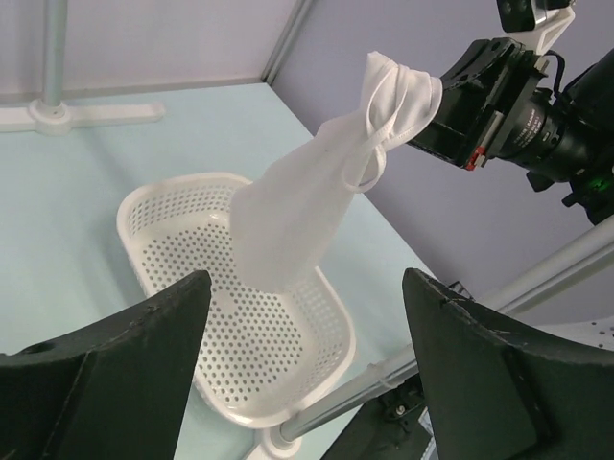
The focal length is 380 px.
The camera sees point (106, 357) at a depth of 7.3 centimeters.
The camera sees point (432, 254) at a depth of 90.7 centimeters.
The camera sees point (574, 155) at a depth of 32.5 centimeters.
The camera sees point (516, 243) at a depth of 78.2 centimeters.
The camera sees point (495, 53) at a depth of 28.6 centimeters.
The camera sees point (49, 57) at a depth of 50.4 centimeters.
